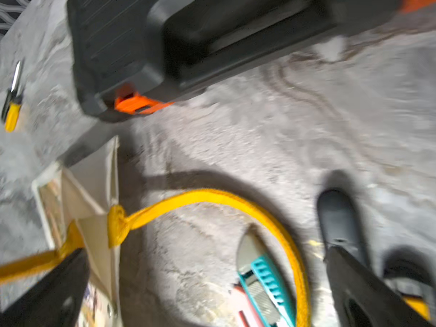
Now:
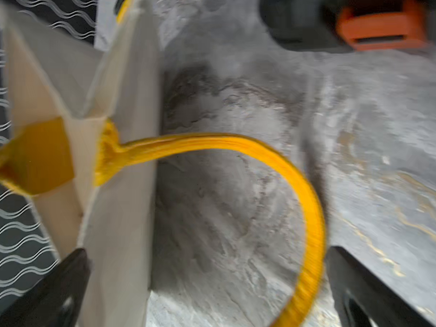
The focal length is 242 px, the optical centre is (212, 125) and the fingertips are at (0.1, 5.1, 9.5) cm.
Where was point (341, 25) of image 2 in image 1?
[117, 107]
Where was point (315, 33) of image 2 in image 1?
[111, 112]
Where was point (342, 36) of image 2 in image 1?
[125, 111]
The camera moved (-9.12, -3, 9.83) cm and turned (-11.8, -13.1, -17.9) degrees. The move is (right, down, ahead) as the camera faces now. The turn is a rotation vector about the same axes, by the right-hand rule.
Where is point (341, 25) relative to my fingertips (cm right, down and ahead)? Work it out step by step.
Match in image 1: (117, 107)
Lens distortion: small
Without the rotation = (117, 107) rotated by (11.8, 13.1, 17.9) degrees = (190, 38)
Shift in x = 190 - 341 = -151 px
Pixels from centre = 190 - 212 = -22 px
Depth = (focal length * move right - pixels from centre * move ahead) / shift = (242 * (-9.12) - (-22) * 9.83) / (-151) = (-2207.04 - (-216.26)) / (-151) = -1990.78 / (-151) = 13.2 cm
Right of the camera ~ 7.1 cm
Down from the camera ~ -5.1 cm
Offset = (right, down, depth) - fingertips = (7.1, -5.1, 13.2) - (0.1, 5.1, 9.5) = (7.0, -10.2, 3.7) cm
Would the fingertips close on that exact spot? no
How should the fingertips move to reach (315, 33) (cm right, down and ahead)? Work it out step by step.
Match in image 1: (111, 112)
Lens distortion: small
Without the rotation = (111, 112) rotated by (11.8, 13.1, 17.9) degrees = (184, 42)
Shift in x = 184 - 315 = -131 px
Pixels from centre = 184 - 212 = -28 px
Depth = (focal length * move right - pixels from centre * move ahead) / shift = (242 * (-9.12) - (-28) * 9.83) / (-131) = (-2207.04 - (-275.24)) / (-131) = -1931.8 / (-131) = 14.7 cm
Right of the camera ~ 6.3 cm
Down from the camera ~ -5.2 cm
Offset = (right, down, depth) - fingertips = (6.3, -5.2, 14.7) - (0.1, 5.1, 9.5) = (6.2, -10.3, 5.2) cm
Would the fingertips close on that exact spot? no
